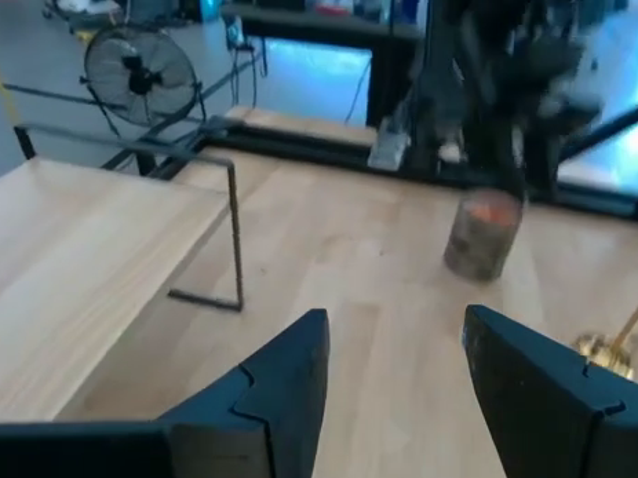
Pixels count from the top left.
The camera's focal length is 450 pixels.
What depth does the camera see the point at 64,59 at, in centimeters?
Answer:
345.9 cm
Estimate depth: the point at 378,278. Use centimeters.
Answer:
53.4 cm
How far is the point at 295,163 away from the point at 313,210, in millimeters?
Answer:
136 mm
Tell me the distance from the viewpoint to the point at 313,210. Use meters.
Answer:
0.642 m
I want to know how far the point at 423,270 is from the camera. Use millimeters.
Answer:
549 mm
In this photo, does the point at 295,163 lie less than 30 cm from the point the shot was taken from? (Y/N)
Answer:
N
